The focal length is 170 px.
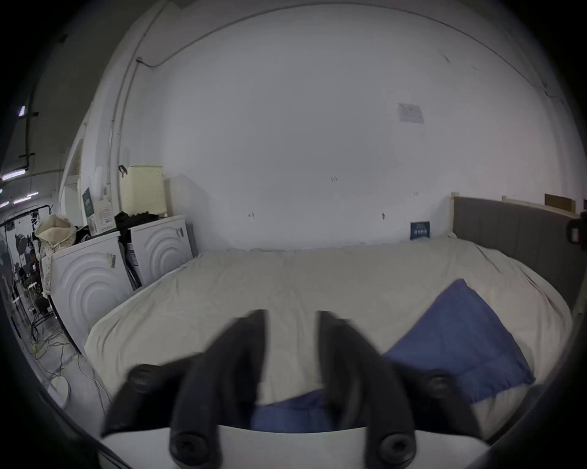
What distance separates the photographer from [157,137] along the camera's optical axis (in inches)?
52.58

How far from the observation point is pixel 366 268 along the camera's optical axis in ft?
2.461

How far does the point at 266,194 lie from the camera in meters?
1.260

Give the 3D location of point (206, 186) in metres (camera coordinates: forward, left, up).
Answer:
(1.341, 0.753, 0.425)

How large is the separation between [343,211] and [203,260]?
102.7cm

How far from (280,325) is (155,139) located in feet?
7.208

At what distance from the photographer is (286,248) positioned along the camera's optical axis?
1.320 m

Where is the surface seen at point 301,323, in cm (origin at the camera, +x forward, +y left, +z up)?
(45.2, -2.1, -25.0)

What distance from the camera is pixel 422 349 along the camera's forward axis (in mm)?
274

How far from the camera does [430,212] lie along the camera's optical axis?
1.051 metres

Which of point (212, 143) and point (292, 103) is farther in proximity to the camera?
point (212, 143)

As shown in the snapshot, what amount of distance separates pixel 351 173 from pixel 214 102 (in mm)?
1345

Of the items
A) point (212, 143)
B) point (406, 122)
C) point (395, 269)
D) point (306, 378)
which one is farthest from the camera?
point (212, 143)

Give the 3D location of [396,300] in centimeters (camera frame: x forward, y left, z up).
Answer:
(47.9, -33.4, -21.3)

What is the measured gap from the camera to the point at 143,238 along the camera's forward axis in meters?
0.874

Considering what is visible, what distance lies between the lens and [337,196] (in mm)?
1170

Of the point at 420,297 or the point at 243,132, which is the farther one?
the point at 243,132

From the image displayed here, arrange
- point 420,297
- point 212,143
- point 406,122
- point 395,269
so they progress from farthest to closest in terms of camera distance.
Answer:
point 212,143 > point 406,122 > point 395,269 > point 420,297

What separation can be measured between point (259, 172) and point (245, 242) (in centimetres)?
56.4

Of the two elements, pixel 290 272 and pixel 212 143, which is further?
pixel 212 143

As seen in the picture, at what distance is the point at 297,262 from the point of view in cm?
92.8

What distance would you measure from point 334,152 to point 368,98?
539mm

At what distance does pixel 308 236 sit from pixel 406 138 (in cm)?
105.3
